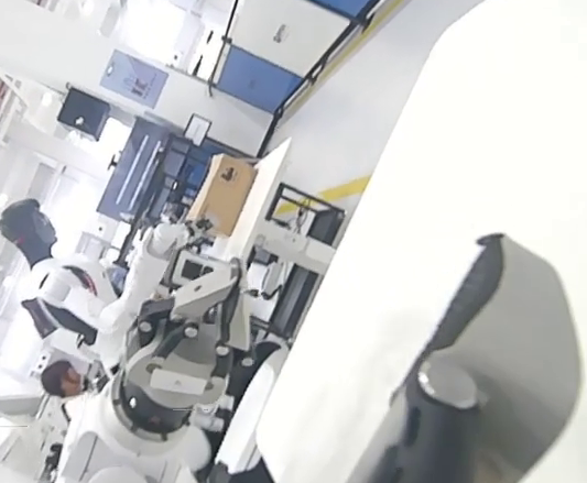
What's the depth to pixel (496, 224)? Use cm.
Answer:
Roughly 40cm.
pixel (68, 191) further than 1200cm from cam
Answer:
no
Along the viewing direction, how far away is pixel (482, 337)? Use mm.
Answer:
88mm, roughly.
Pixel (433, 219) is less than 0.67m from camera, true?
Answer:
yes
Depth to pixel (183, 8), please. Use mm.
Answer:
I'd say 5455mm.
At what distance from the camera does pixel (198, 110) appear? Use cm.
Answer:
Around 457cm.
